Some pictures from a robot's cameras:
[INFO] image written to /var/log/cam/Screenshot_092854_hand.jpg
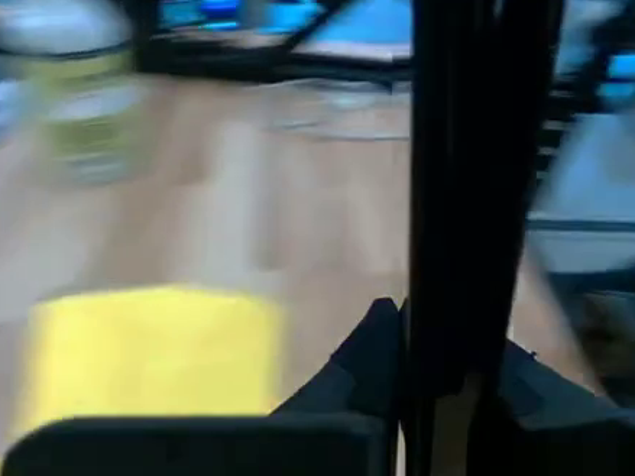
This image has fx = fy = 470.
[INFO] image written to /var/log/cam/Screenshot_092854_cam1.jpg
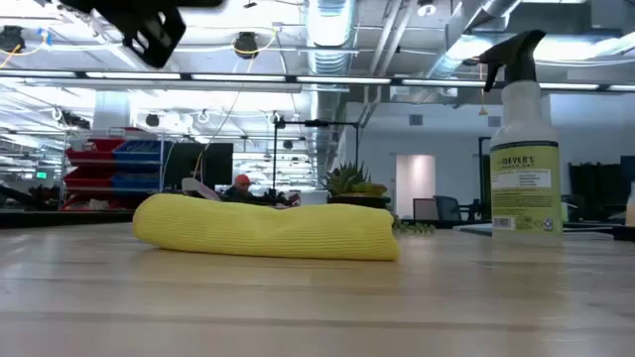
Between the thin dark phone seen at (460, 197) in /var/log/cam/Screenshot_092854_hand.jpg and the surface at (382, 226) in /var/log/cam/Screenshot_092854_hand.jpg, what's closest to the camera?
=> the thin dark phone seen at (460, 197) in /var/log/cam/Screenshot_092854_hand.jpg
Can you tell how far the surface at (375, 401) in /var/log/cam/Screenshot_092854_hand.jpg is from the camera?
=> 6.3 cm
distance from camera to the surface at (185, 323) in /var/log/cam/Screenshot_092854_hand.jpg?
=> 34.3 cm
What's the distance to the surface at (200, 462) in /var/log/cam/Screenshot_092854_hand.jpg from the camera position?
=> 3.7 cm
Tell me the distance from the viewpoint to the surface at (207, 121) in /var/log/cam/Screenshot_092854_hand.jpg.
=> 57.1 cm
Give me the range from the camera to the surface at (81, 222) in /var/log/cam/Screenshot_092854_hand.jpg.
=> 40.1 cm
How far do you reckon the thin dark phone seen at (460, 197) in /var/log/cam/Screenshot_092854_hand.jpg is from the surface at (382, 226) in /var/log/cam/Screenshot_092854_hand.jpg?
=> 40.5 cm
